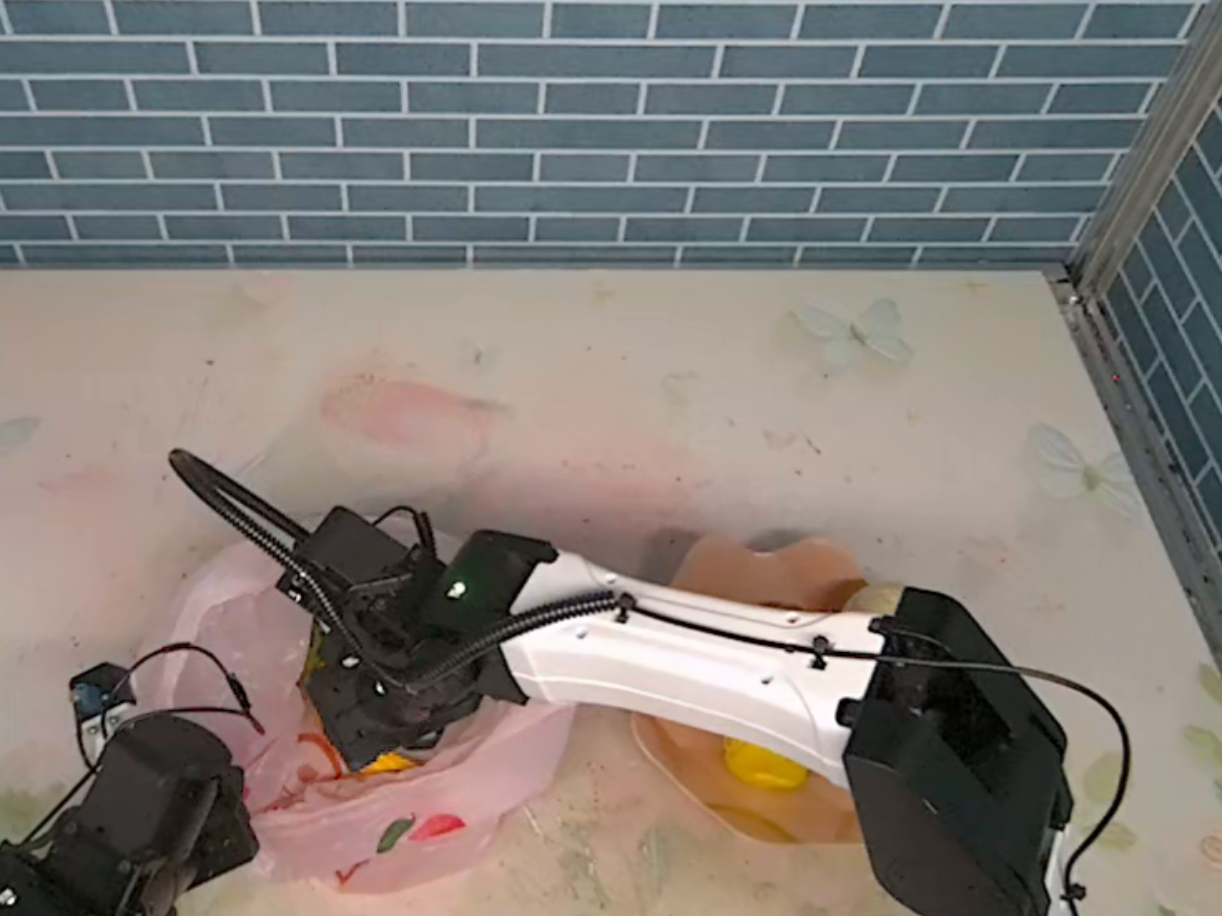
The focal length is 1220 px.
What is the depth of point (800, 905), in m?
0.850
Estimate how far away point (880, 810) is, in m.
0.490
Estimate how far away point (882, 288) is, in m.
1.236
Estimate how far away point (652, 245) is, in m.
1.254
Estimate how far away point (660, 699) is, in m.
0.576
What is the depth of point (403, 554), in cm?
69.0
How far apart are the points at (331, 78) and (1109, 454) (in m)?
0.778
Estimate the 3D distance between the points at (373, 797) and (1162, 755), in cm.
61.4
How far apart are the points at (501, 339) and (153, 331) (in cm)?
33.9
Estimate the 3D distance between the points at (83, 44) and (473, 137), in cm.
35.5
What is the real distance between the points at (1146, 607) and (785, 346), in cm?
37.8
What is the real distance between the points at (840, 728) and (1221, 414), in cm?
77.4
